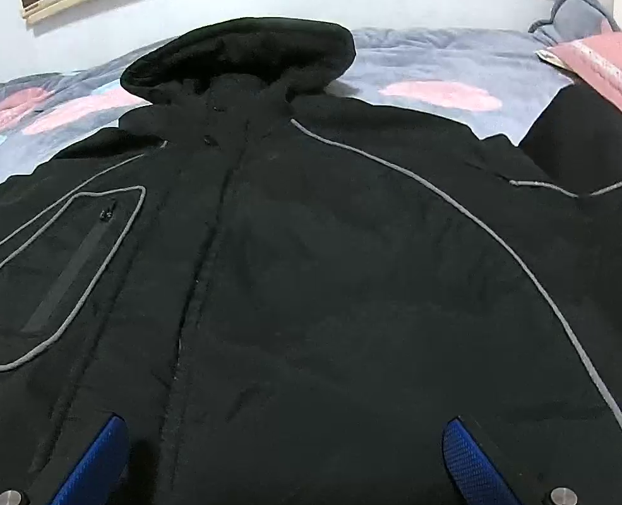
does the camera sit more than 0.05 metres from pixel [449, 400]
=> Yes
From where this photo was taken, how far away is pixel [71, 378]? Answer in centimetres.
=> The depth is 13.2 centimetres.
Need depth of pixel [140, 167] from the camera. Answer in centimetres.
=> Its depth is about 29.7 centimetres.
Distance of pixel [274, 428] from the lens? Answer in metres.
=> Somewhere near 0.113 metres.
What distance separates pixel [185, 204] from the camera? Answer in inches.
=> About 9.4 inches from the camera.
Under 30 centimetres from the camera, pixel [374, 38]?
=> No
